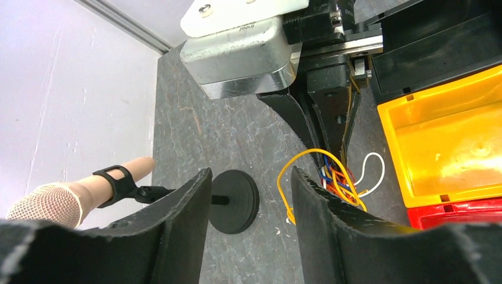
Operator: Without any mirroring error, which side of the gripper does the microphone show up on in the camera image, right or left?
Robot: Left.
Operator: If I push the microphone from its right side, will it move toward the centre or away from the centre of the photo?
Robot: Away from the centre.
